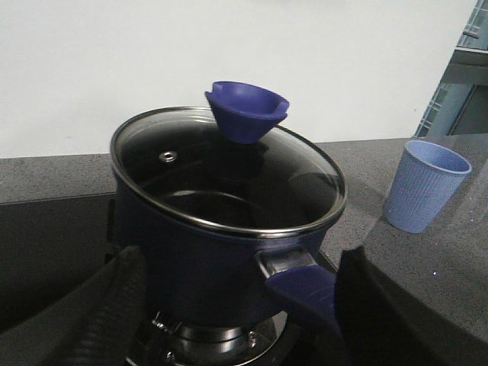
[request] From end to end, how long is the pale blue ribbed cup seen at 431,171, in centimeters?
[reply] close to 12.1 cm
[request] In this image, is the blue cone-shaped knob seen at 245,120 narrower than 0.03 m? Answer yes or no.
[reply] No.
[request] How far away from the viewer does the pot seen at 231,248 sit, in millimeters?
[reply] It's roughly 208 mm from the lens.
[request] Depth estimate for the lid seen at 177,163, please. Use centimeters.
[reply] About 23.9 cm from the camera.
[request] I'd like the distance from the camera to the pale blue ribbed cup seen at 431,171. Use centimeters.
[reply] Roughly 43.9 cm from the viewpoint.
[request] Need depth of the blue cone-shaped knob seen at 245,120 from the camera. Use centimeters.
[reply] I'd say 22.7 cm.
